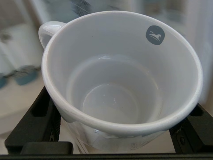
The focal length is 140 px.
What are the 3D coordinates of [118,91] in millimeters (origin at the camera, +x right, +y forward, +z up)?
(13, 150, -12)

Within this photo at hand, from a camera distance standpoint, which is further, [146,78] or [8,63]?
[8,63]

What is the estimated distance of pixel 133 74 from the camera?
5.69 inches

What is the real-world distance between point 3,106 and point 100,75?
0.649m

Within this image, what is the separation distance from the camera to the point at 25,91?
668 millimetres

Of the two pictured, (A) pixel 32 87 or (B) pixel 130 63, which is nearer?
(B) pixel 130 63

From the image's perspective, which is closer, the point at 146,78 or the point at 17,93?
the point at 146,78

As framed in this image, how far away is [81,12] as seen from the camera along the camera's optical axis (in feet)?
2.455

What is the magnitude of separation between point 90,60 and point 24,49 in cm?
73.8

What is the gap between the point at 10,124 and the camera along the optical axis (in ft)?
1.973

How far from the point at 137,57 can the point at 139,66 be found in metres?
0.010

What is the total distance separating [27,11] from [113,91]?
2.994 ft

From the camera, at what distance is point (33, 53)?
0.768 meters

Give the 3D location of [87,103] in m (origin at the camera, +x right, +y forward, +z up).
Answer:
(-0.019, 0.140, -0.023)

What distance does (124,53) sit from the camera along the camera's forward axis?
13.6 cm

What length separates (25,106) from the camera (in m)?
0.571

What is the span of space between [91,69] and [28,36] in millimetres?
741

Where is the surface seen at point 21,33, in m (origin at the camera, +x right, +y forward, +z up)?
(-0.431, 0.708, 0.235)

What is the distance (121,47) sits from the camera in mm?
129

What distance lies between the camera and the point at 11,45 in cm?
70.3

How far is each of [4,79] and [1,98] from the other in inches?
5.99
